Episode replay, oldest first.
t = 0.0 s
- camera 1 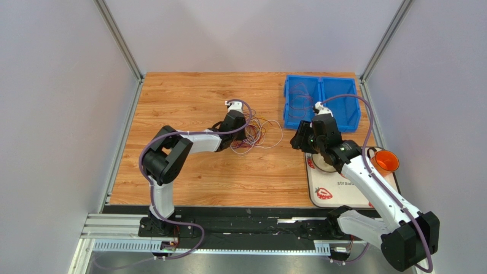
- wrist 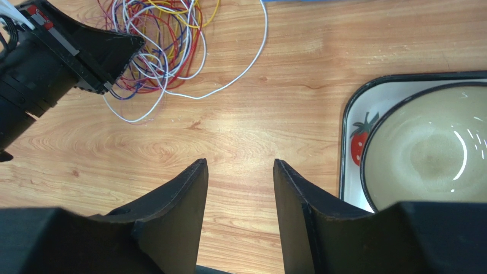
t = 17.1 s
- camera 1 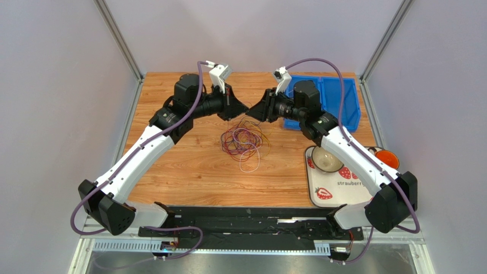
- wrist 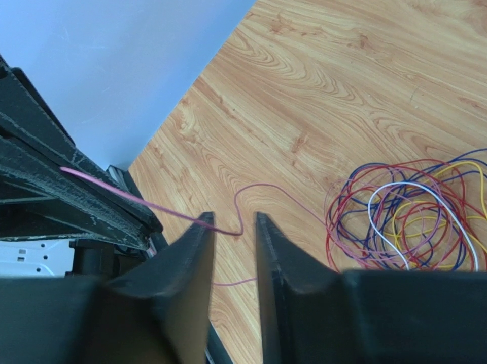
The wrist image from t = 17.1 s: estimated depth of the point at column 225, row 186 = 0.560 metres
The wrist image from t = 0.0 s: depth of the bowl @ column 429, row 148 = 0.227 metres
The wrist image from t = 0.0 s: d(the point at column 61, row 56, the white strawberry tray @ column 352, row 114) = 0.290 metres
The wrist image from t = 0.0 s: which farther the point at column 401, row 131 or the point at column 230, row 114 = the point at column 230, row 114
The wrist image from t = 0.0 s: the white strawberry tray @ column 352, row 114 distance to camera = 0.250 metres
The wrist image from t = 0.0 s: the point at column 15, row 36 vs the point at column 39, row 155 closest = the point at column 15, row 36
